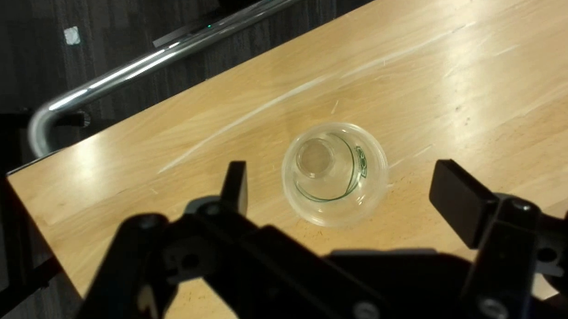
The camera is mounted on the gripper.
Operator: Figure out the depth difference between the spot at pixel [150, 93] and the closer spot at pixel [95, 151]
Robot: 91 centimetres
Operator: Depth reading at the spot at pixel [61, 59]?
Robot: 132 centimetres
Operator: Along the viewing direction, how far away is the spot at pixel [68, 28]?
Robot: 131 centimetres
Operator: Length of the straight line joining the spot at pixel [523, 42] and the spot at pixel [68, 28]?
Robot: 148 centimetres
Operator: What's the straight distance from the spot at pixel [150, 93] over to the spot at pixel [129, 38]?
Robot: 22 centimetres
